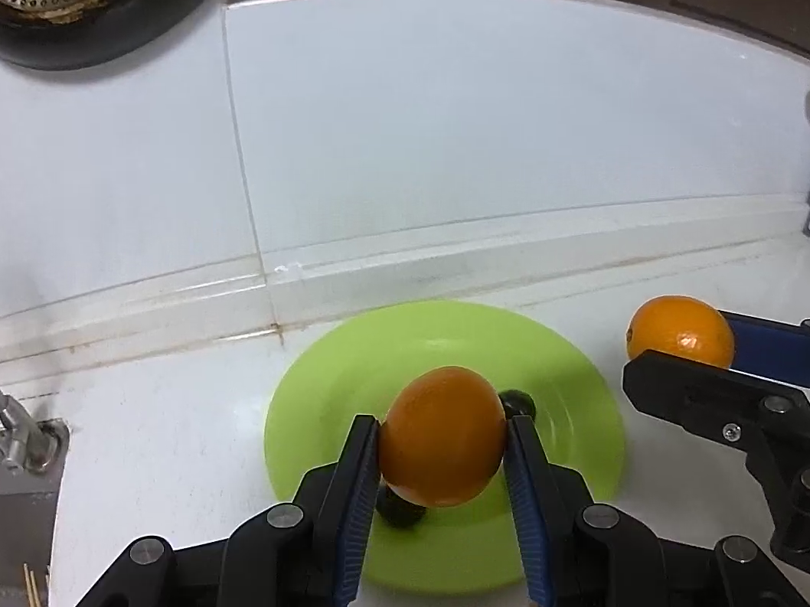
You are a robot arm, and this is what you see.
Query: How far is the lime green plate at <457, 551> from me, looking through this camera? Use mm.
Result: Approximately 218 mm.
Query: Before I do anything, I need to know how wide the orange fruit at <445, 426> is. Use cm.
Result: Approximately 3.1 cm.
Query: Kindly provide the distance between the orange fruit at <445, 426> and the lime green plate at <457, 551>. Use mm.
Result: Approximately 147 mm.
